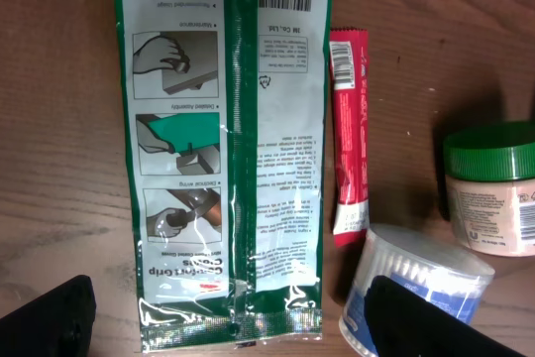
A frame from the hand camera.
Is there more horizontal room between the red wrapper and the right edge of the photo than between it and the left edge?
no
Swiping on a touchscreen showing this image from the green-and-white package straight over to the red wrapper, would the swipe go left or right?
right
